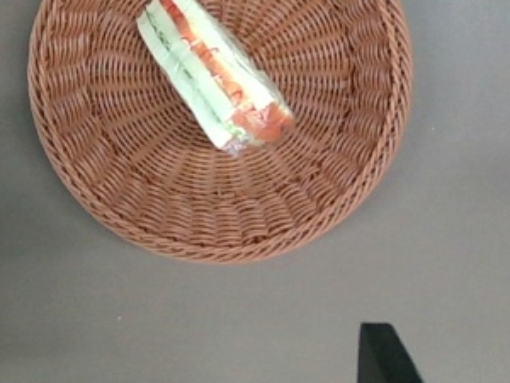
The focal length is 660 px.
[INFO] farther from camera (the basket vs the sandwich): basket
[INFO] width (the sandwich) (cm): 5.6
